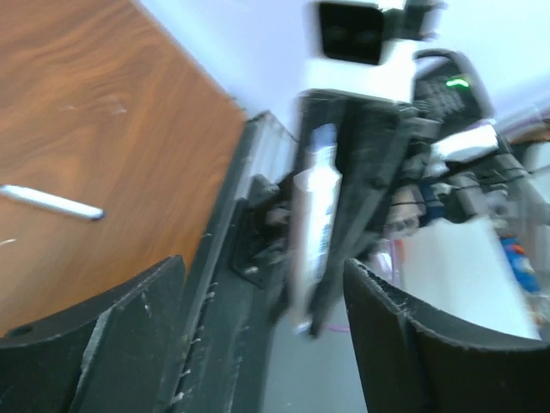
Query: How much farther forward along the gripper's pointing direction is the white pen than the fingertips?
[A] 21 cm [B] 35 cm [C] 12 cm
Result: C
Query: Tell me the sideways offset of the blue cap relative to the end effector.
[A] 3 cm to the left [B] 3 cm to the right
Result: B
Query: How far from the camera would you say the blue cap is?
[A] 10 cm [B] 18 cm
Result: B
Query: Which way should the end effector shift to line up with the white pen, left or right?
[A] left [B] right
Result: A
